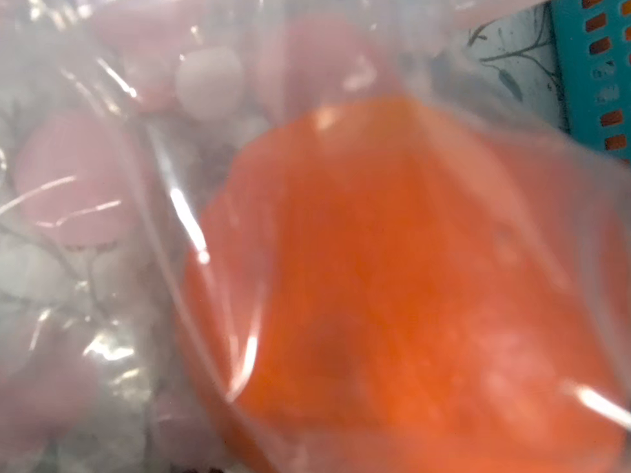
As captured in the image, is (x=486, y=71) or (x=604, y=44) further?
(x=604, y=44)

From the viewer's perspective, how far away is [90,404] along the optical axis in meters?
0.079

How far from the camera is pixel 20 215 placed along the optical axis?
72mm

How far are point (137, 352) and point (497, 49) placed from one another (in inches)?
8.08

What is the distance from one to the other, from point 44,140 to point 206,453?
74 mm

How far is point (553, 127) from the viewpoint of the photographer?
0.831ft

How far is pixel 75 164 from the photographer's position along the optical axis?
0.080m

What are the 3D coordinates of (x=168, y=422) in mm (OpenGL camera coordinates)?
(-33, -39, -92)

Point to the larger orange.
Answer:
[405,330]

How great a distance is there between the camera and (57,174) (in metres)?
0.077

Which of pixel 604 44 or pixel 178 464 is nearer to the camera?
pixel 178 464

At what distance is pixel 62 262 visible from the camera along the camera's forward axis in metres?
0.077

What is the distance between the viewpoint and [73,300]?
7.8 centimetres

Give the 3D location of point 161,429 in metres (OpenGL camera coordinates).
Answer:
(-0.034, -0.040, -0.090)

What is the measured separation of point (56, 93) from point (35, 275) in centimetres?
3.4

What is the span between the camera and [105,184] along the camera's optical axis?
84mm

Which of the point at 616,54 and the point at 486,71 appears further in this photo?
the point at 616,54

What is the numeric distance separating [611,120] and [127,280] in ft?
0.783
